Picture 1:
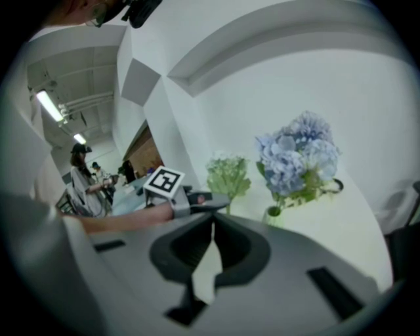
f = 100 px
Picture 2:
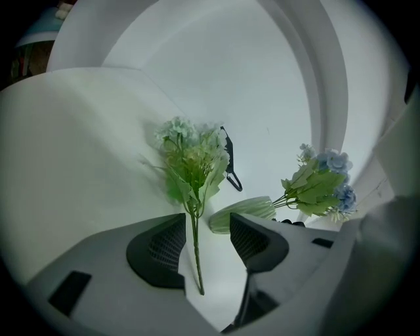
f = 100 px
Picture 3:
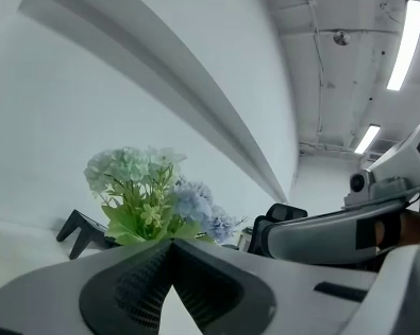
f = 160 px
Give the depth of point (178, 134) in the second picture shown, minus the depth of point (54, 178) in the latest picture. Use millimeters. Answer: -183
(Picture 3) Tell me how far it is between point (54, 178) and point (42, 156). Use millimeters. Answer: 74
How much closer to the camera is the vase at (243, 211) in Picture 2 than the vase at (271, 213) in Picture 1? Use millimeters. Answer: 32
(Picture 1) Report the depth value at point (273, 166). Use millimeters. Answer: 83
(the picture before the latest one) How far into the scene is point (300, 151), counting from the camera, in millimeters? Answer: 532
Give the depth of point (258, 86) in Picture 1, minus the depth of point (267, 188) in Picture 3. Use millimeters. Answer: -2025
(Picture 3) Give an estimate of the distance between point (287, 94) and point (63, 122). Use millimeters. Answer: 2464
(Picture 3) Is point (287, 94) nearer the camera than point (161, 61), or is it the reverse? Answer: point (161, 61)
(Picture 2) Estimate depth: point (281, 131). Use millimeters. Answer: 447
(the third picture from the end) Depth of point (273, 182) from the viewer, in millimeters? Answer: 84
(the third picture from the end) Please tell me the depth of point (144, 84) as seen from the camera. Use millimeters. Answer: 453
